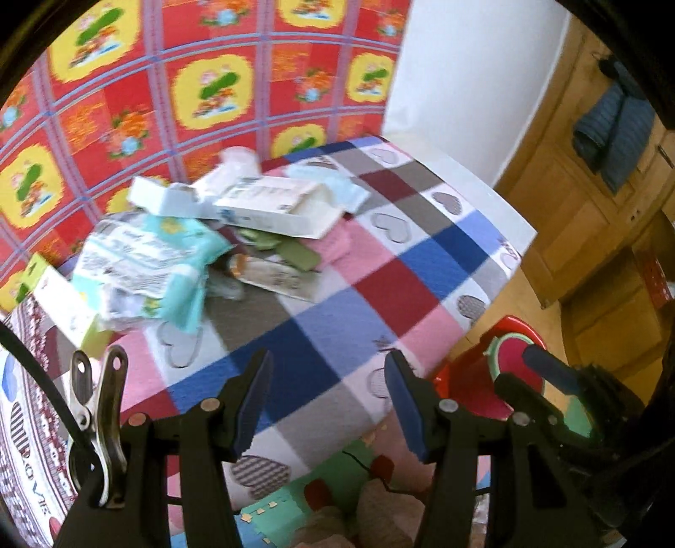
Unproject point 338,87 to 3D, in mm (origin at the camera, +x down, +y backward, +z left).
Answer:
(-350, -350, -20)

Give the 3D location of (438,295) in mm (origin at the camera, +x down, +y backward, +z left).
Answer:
(7, -288, -132)

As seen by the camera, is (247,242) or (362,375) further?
(247,242)

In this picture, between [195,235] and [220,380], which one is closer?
[220,380]

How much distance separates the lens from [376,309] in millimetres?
270

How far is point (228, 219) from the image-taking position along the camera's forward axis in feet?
0.955

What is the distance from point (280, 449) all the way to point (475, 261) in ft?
1.104

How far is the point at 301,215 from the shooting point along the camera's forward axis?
247mm

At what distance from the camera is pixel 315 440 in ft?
0.642

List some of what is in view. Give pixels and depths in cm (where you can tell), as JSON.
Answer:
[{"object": "open white carton", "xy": [274, 207], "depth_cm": 24.8}, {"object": "crumpled teal wrapper", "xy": [156, 261], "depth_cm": 21.3}, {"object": "checked tablecloth", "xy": [338, 304], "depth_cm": 26.9}, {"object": "green-edged box", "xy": [63, 304]}]

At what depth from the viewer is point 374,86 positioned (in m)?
0.382

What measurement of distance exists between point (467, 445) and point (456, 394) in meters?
0.785

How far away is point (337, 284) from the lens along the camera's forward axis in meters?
0.282

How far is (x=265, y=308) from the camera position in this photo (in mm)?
256

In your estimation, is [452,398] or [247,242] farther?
[452,398]

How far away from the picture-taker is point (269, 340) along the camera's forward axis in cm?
24.0

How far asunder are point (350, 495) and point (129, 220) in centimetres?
101.6

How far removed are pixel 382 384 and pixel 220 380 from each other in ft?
0.490
